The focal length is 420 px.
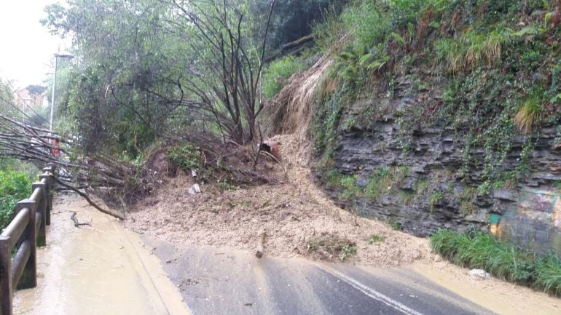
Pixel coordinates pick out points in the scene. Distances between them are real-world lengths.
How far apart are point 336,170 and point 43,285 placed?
667cm

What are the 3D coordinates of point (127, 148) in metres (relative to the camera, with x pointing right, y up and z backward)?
(-4.60, 0.26, -12.66)

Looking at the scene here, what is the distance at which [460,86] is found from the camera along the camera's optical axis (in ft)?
24.2

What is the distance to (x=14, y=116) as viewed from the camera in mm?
12688

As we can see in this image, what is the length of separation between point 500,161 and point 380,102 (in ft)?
10.7

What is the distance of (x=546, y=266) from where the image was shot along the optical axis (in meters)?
5.41

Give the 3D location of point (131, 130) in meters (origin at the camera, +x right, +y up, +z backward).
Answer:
(-4.37, 0.79, -12.40)

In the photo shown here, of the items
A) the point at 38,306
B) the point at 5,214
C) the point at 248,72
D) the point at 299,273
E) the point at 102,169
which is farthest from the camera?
the point at 248,72

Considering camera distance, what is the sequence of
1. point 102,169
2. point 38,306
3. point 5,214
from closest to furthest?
point 38,306
point 5,214
point 102,169

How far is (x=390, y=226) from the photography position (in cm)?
789

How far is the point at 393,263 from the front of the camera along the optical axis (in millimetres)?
6492

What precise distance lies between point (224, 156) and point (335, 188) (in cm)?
313

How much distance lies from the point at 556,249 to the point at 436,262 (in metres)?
1.62

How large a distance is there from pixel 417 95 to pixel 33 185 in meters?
6.93

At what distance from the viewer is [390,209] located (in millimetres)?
8070

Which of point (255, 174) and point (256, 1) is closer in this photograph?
point (255, 174)

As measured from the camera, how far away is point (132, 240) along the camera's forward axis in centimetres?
759

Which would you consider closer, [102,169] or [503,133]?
[503,133]

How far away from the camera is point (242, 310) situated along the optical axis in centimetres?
477

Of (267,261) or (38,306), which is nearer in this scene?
(38,306)

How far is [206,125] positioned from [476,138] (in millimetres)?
8590

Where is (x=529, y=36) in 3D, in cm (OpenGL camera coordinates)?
(387, 188, -657)

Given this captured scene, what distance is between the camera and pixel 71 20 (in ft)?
36.7
